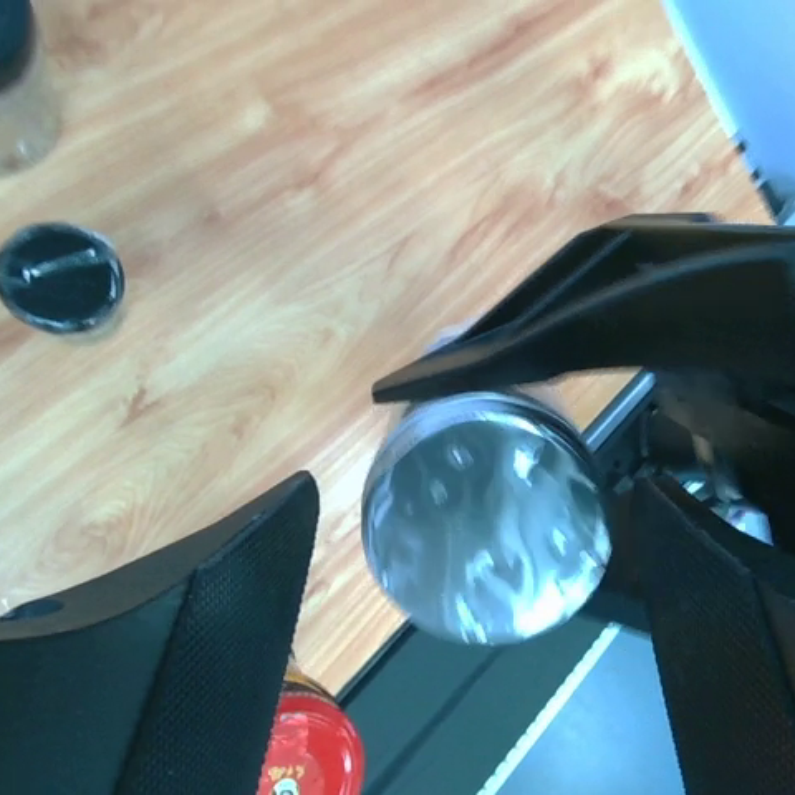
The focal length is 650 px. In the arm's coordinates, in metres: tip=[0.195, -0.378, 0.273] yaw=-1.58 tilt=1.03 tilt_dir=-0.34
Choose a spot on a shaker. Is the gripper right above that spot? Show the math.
Shaker: at (484, 522)
Spot straight below the gripper: (473, 491)
Gap right in the image ~ 0.001 m
Gap up in the image ~ -0.007 m
Image right, in the arm's axes = (cos(yaw), sin(yaw)) = (cos(-1.58), sin(-1.58)) = (-0.009, -1.000)
Image up, in the arm's axes = (-sin(yaw), cos(yaw)) = (1.000, -0.009)
Move = gap right * image right + gap up * image up = 0.001 * (-0.009, -1.000) + (-0.007) * (1.000, -0.009) = (-0.007, -0.001) m
Goal = tip + move = (0.195, -0.378) + (-0.007, -0.001) = (0.188, -0.379) m
Length of the move = sqrt((-0.007)**2 + (-0.001)**2) = 0.007 m
Lined up (within 0.02 m)? 0.007 < 0.02, so yes
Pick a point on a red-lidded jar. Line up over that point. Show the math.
Red-lidded jar: at (313, 757)
Spot straight below the gripper: (473, 491)
Gap right in the image ~ -0.002 m
Gap up in the image ~ -0.109 m
Image right, in the arm's axes = (cos(yaw), sin(yaw)) = (cos(-1.58), sin(-1.58)) = (-0.009, -1.000)
Image up, in the arm's axes = (-sin(yaw), cos(yaw)) = (1.000, -0.009)
Move = gap right * image right + gap up * image up = -0.002 * (-0.009, -1.000) + (-0.109) * (1.000, -0.009) = (-0.109, 0.003) m
Goal = tip + move = (0.195, -0.378) + (-0.109, 0.003) = (0.086, -0.375) m
Length of the move = sqrt((-0.109)**2 + 0.003**2) = 0.109 m
Lined up before moving (within 0.02 m)? 0.109 >= 0.02, so no
